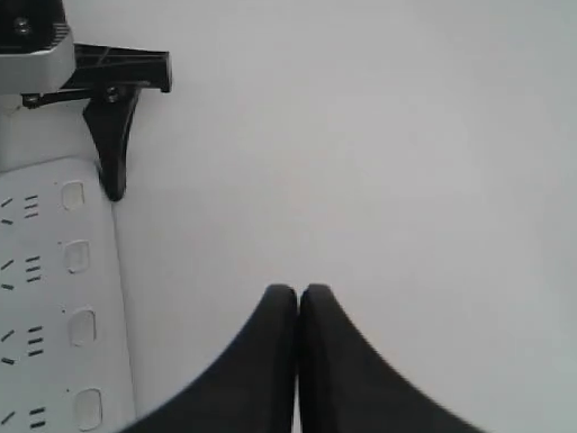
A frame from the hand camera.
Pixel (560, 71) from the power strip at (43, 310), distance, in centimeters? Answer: 37.9
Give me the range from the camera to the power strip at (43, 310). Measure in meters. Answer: 0.301
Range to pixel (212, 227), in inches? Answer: 13.9
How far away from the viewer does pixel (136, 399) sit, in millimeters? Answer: 302
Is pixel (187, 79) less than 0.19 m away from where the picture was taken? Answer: no
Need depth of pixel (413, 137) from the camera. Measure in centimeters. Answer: 38.2
